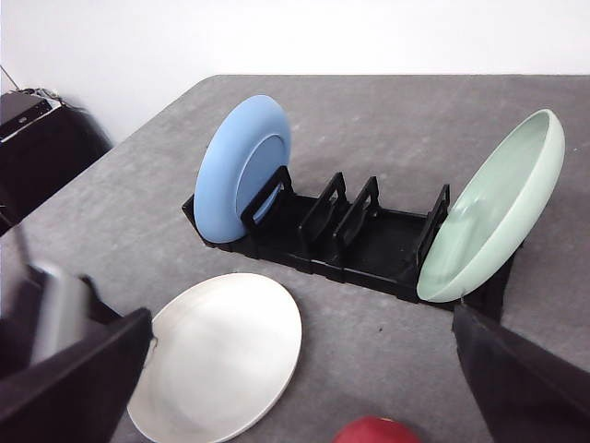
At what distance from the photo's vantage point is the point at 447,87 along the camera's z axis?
2.416 ft

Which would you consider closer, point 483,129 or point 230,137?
point 230,137

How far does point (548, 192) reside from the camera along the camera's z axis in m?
0.307

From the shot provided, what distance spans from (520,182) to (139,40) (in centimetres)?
113.7

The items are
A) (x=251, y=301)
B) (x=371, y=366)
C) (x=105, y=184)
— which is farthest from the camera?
(x=105, y=184)

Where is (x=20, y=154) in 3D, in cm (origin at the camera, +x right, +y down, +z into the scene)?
(-104.0, -24.2, 154.2)

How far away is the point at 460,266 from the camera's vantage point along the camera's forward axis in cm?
42.6

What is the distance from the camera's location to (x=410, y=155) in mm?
632

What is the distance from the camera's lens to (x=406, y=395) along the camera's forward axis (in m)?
0.382

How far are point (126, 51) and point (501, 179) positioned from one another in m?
1.199

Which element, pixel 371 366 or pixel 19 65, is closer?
pixel 371 366

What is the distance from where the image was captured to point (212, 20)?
98.9 cm

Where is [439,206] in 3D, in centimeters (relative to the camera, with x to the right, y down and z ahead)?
(14.7, -1.5, 45.0)

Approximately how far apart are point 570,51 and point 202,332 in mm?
672

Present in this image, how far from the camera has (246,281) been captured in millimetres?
519

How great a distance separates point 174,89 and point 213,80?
23.0 cm

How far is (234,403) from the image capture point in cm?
42.1

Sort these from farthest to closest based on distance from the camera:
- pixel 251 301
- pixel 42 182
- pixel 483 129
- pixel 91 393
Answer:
pixel 42 182 → pixel 483 129 → pixel 251 301 → pixel 91 393

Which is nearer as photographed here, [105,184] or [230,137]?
[230,137]

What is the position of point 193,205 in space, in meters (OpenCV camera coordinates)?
(-0.151, -0.021, 0.573)

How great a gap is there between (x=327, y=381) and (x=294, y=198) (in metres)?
0.280

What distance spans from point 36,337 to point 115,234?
1.575 ft

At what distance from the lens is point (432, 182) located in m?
0.576
